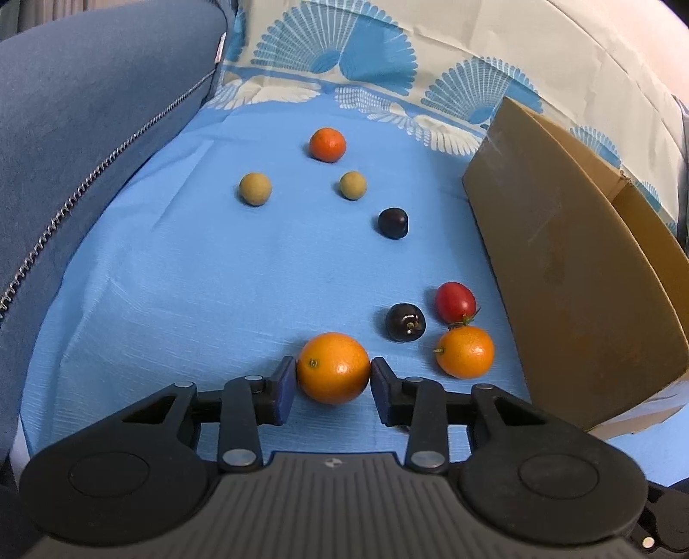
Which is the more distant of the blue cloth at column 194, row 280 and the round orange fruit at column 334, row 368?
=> blue cloth
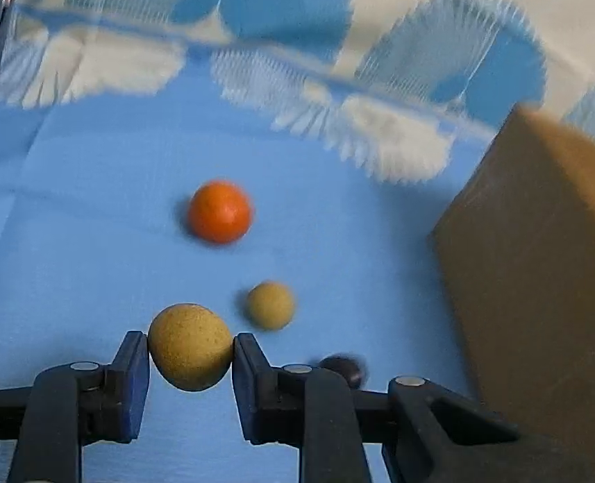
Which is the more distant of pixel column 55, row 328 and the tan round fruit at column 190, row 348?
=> pixel column 55, row 328
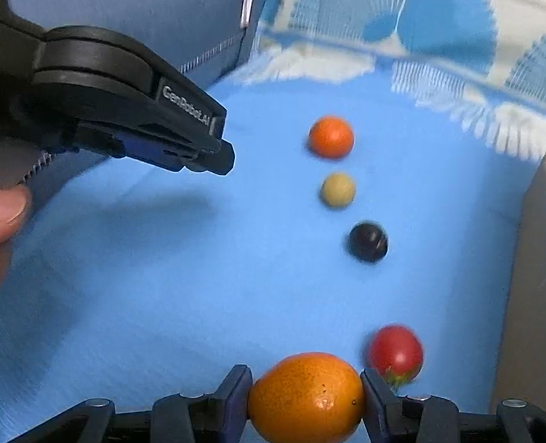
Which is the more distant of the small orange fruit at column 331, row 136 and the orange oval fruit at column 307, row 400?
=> small orange fruit
